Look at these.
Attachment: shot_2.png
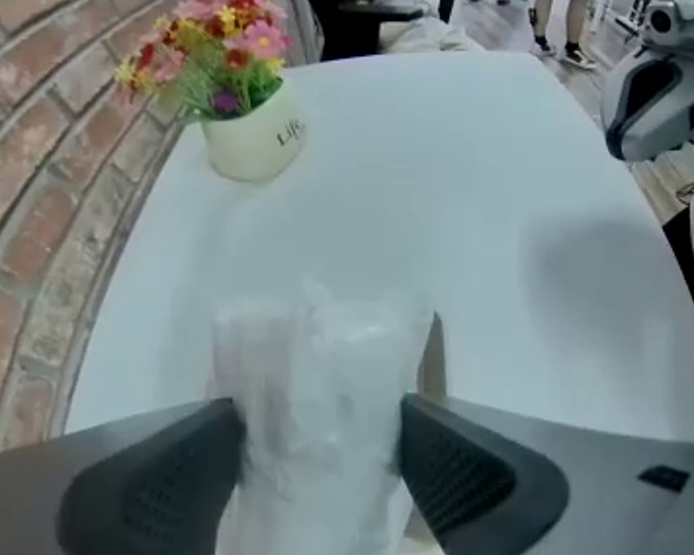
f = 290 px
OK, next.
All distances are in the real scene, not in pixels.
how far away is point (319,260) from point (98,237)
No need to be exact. about 258 mm
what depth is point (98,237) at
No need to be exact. about 267 mm
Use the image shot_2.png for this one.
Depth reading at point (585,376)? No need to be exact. about 189 mm
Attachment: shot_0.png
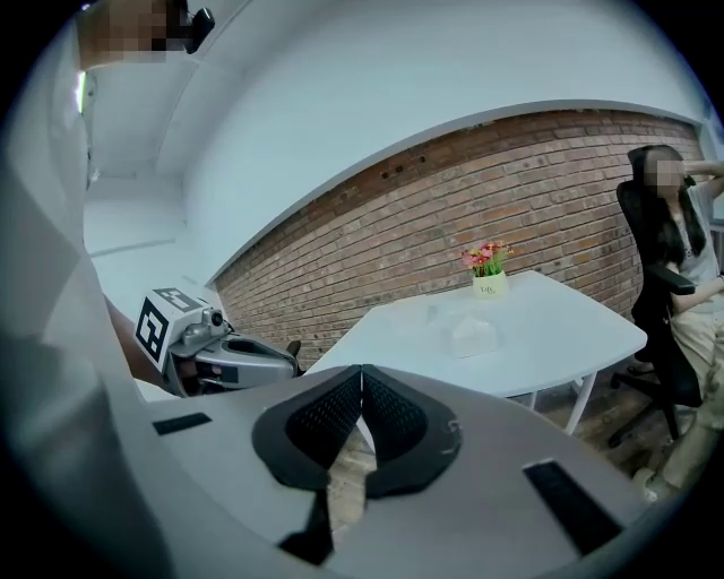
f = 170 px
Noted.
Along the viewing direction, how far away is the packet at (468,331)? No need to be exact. about 307 mm
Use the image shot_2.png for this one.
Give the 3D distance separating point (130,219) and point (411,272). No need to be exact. about 344 mm
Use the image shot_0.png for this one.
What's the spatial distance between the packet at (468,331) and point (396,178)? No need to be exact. about 752 mm
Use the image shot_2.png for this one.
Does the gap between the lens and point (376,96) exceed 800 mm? no
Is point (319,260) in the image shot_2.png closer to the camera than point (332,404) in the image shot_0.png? no
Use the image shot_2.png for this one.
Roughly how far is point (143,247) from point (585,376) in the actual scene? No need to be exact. about 440 mm
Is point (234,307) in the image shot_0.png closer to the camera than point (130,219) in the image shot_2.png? no
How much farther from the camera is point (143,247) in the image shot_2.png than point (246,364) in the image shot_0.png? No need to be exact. 150 mm
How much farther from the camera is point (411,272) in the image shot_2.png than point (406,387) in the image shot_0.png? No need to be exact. 168 mm
